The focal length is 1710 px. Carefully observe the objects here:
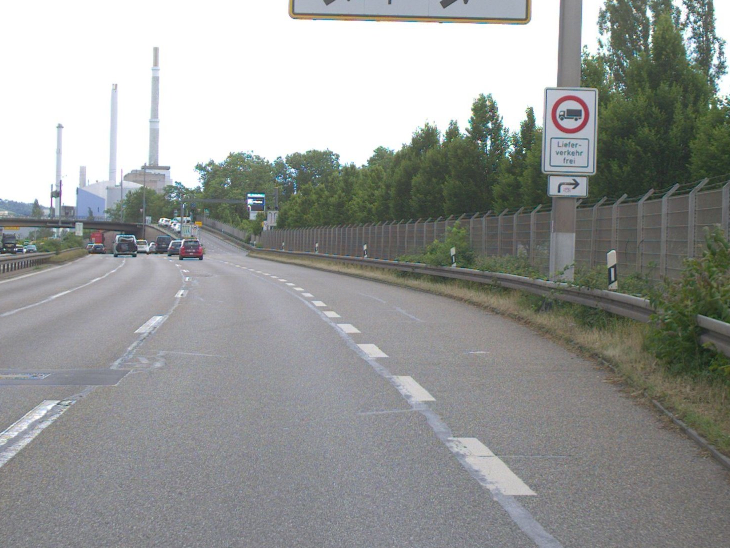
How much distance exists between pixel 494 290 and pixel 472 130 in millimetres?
30564

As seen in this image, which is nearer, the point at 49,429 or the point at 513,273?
the point at 49,429

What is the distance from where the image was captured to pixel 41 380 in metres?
18.2

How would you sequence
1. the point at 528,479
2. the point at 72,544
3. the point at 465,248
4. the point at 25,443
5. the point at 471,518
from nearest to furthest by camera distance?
1. the point at 72,544
2. the point at 471,518
3. the point at 528,479
4. the point at 25,443
5. the point at 465,248

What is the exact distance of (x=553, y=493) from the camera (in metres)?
10.3

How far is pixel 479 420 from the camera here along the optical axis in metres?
14.5

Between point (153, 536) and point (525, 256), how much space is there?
32838 mm

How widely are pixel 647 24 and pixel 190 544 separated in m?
74.0

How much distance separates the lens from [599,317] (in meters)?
27.2

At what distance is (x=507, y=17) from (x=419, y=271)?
28608mm

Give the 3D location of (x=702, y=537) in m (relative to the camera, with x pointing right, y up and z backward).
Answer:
(1.74, -1.35, -8.88)

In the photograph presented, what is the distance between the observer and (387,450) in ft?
40.8

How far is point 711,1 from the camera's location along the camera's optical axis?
7313 centimetres

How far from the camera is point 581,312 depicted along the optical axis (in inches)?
1049

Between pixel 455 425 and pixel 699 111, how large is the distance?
93.0 ft

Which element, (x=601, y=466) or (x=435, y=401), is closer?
(x=601, y=466)

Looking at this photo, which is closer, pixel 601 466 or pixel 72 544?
pixel 72 544

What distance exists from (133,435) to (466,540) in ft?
16.7

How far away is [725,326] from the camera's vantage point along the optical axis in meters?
16.1

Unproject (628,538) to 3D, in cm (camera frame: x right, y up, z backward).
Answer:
(135, -134, -883)

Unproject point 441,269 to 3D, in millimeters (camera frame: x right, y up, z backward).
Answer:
(2426, 155, -53998)

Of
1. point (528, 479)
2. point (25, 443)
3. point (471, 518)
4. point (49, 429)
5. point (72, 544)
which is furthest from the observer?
point (49, 429)

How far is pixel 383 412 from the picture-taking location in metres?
15.0
